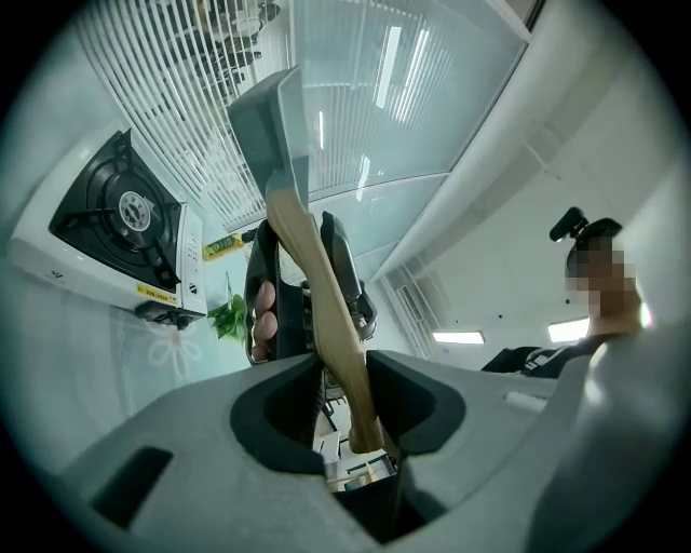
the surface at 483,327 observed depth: 210 centimeters.
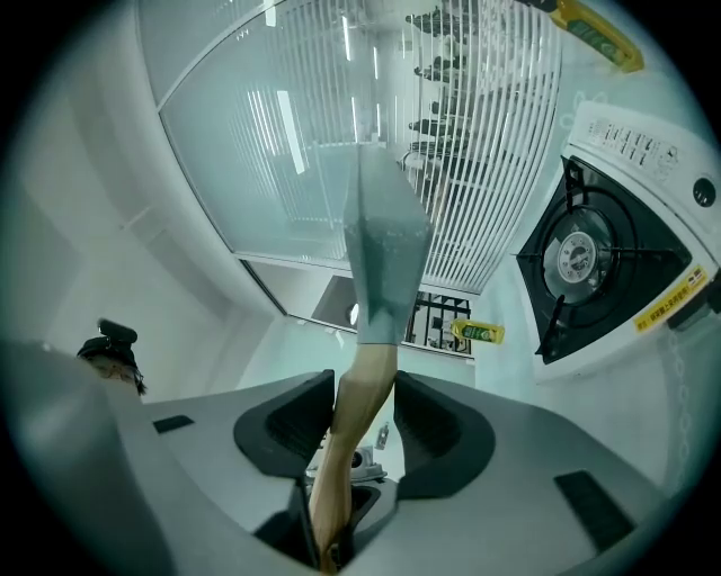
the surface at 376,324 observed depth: 10 centimeters.
